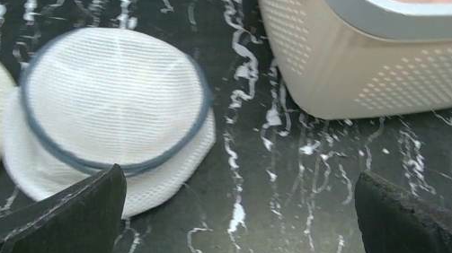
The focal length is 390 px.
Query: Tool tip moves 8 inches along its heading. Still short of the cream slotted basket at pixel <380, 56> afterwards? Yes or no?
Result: no
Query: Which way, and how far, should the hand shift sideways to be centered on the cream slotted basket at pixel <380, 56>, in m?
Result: Close to 0.100 meters to the right.
